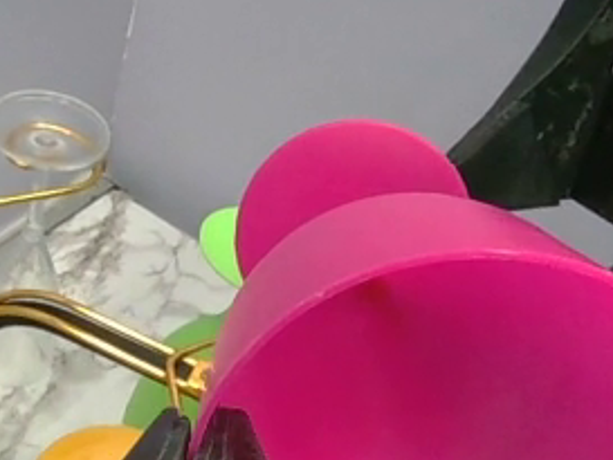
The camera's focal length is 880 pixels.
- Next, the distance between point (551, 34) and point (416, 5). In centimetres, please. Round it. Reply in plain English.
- Point (551, 34) and point (416, 5) sit about 45 cm from each other.
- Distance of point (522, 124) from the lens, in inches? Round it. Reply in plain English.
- Looking through the camera, point (522, 124) is about 12 in away.
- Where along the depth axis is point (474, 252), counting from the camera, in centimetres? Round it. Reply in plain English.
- From the viewpoint of this photo, point (474, 252) is 12 cm away.
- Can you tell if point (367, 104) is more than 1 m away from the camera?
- no
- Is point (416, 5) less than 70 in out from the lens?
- yes
